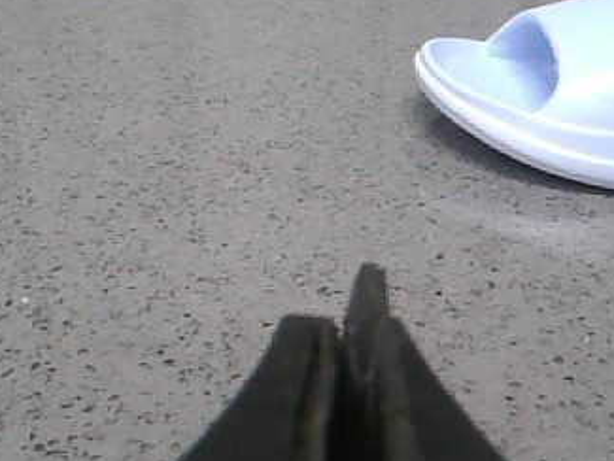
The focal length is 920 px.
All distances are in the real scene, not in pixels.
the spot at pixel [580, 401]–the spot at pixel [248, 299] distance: 94 mm
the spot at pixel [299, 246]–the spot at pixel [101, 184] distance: 79 mm
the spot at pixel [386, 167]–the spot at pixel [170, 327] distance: 118 mm
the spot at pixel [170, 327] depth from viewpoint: 252 mm
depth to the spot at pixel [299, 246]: 289 mm
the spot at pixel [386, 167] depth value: 337 mm
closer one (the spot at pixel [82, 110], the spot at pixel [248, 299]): the spot at pixel [248, 299]
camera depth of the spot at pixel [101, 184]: 322 mm
